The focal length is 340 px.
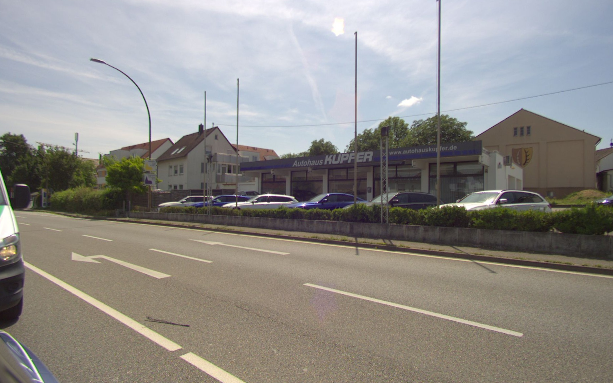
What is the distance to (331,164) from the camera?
79.0ft

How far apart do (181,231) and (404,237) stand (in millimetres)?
9585

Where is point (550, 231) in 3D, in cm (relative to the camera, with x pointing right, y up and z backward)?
(575, -92, -815)

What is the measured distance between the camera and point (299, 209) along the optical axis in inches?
531

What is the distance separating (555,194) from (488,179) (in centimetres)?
3342

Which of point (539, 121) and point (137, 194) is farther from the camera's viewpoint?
point (539, 121)

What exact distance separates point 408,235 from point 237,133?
10.3 metres

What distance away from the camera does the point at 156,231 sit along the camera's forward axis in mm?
15232

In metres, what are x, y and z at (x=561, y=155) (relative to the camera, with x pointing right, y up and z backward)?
(33.22, 4.59, -45.01)

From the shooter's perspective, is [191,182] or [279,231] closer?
[279,231]

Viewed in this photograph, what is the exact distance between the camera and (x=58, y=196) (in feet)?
139

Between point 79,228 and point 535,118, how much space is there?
5311cm

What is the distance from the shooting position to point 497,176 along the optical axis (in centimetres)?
1976

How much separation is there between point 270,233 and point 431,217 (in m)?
5.73

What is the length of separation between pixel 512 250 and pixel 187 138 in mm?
53367

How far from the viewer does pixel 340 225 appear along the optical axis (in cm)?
1178

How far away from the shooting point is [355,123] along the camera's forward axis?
1232 centimetres

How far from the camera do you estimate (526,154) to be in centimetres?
4713

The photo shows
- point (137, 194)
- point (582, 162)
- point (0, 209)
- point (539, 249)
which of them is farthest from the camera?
point (582, 162)

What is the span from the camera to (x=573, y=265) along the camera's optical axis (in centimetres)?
648

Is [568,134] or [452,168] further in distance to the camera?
[568,134]

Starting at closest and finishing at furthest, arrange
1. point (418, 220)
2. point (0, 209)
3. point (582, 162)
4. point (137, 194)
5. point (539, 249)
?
point (0, 209)
point (539, 249)
point (418, 220)
point (137, 194)
point (582, 162)

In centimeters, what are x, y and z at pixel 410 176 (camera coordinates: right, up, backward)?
(825, 112, -2696)
